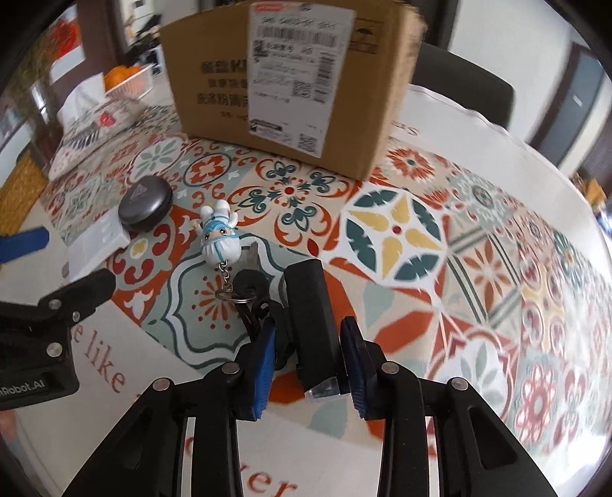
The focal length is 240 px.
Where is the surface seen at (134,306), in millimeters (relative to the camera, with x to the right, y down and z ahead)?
(-130, 32, 138)

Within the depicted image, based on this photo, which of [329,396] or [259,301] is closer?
[329,396]

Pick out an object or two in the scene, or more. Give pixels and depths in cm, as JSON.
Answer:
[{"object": "small figurine", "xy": [220, 239], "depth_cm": 13.5}, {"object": "black flashlight", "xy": [312, 312], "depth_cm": 10.8}]

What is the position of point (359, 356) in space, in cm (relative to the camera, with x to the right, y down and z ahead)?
(1.9, 3.5, 8.3)

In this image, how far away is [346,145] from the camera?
16.5 cm

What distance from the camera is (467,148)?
25.5 centimetres

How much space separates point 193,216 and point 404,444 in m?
0.199

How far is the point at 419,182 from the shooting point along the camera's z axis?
0.204m

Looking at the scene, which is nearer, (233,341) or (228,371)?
(228,371)

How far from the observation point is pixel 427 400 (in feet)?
0.203

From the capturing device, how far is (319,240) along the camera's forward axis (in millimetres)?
167

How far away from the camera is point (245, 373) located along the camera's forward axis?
7.3 cm

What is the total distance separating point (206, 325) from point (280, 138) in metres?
0.163

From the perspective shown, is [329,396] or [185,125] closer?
[329,396]

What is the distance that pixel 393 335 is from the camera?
0.136m

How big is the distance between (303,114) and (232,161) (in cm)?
9.1

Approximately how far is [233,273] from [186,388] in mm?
96

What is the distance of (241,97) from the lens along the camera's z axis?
0.161 meters
